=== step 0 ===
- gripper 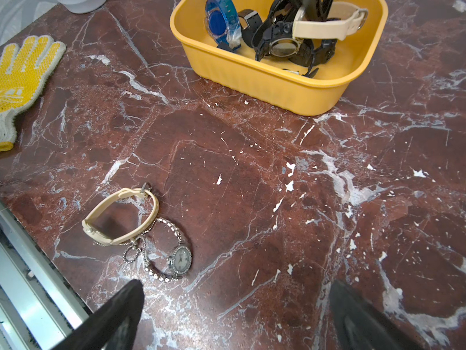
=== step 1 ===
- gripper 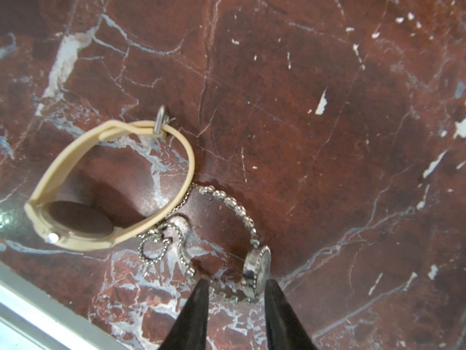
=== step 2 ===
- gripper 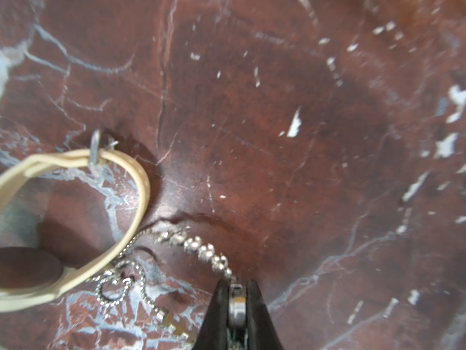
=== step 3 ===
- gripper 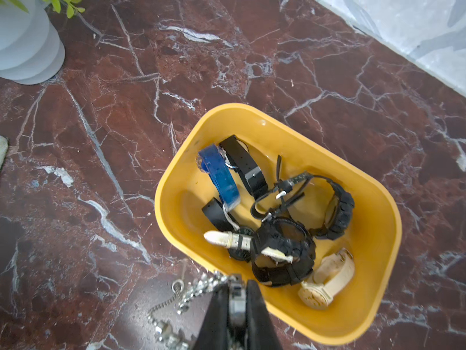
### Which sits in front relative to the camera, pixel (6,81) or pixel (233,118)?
pixel (233,118)

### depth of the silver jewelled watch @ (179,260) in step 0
about 19.6 centimeters

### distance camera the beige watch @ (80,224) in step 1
about 9.3 centimeters

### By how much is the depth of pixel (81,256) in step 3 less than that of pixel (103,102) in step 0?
5.6 centimeters

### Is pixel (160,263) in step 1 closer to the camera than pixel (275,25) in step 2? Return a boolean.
false

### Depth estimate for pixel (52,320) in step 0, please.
about 20.2 centimeters

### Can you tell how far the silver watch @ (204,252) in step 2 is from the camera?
about 10.5 centimeters

